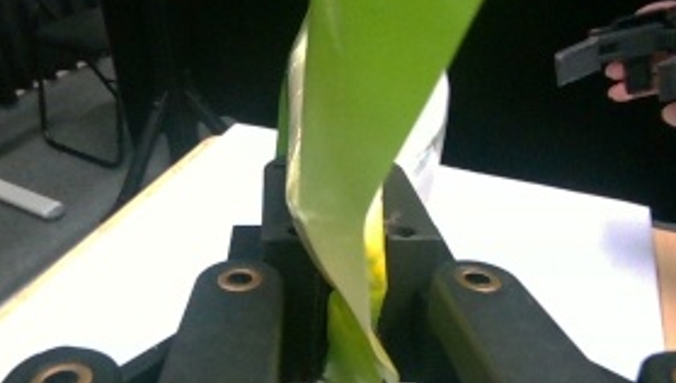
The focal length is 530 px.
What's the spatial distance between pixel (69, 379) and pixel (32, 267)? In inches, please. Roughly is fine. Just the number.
61
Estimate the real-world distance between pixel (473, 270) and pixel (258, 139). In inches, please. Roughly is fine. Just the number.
25
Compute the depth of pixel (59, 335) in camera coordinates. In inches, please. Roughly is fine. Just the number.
16
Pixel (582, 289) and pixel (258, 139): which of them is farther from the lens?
pixel (258, 139)
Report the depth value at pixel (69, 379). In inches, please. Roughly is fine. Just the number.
2
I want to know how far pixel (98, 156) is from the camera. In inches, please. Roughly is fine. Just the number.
71
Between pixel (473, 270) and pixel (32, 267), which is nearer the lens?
pixel (473, 270)
